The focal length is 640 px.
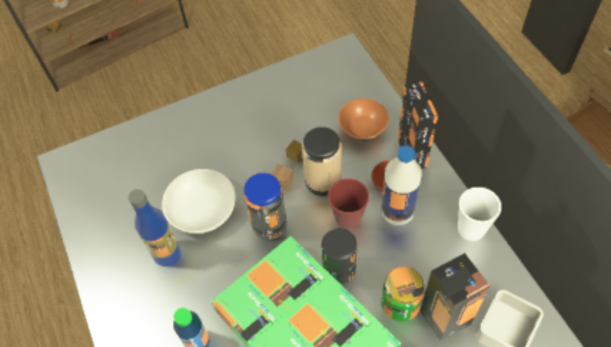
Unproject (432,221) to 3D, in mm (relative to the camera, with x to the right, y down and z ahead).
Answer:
(265, 100, 1334)

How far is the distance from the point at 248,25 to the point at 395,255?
180.5 cm

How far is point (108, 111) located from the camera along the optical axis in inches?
102.82

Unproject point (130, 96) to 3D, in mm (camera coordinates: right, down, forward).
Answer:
(-726, -317, 2648)

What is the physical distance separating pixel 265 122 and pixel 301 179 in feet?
0.599

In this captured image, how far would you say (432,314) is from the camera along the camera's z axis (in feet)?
3.820

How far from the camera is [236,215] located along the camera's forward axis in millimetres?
1364

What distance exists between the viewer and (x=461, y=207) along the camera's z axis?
123.8cm

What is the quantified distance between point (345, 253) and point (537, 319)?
1.242 feet

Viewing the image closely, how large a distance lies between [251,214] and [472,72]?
0.668m

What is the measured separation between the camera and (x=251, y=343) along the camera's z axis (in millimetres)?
1153

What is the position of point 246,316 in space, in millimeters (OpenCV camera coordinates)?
(-110, 266, 1182)

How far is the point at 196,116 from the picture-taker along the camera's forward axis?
151.8 centimetres

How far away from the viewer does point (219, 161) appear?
1.444 meters

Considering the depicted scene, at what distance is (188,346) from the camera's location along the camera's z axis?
1.169 meters

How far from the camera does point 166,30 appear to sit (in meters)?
2.832
